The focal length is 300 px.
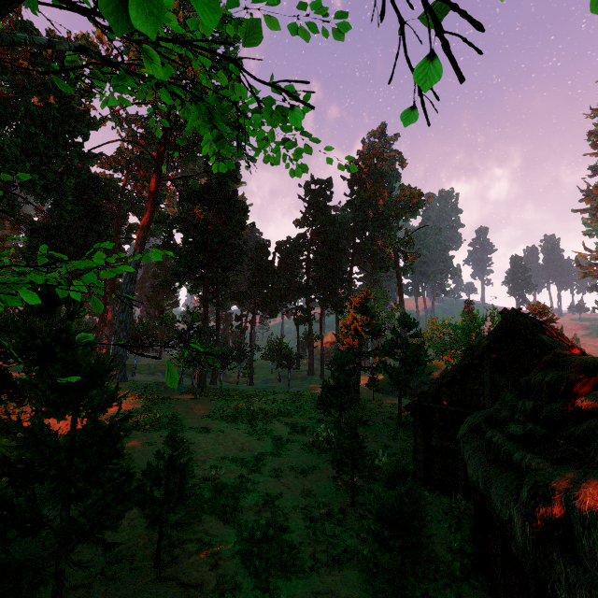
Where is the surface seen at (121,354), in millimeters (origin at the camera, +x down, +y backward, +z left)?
(5572, -29969, 17747)

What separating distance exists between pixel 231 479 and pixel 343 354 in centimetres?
940

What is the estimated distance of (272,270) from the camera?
2026 inches

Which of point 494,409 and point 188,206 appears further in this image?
point 188,206

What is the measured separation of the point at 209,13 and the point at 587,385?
28.0 feet

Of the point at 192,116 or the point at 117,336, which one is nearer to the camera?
the point at 192,116

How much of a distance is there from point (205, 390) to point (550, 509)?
103 feet

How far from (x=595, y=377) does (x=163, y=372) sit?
5225 cm

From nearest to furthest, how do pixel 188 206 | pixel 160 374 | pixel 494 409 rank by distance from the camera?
pixel 494 409 → pixel 188 206 → pixel 160 374

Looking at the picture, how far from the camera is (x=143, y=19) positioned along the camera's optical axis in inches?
81.9

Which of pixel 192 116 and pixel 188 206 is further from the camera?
pixel 188 206

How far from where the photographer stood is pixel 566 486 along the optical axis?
4.45 metres

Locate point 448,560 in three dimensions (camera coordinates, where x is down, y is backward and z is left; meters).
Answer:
(8.12, -9.30, -4.66)

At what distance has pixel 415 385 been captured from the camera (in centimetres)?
3850

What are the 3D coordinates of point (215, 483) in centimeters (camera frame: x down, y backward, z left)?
(842, -1364, 382)

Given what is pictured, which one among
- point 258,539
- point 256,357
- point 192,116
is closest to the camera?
point 192,116

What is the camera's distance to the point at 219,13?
237cm

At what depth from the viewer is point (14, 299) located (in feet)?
13.3

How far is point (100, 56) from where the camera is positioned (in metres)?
4.76

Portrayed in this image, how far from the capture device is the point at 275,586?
8164 mm

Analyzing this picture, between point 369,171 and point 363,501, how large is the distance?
181 feet

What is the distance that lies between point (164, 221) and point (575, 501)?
41639mm

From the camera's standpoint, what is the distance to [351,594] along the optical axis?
7.95 m
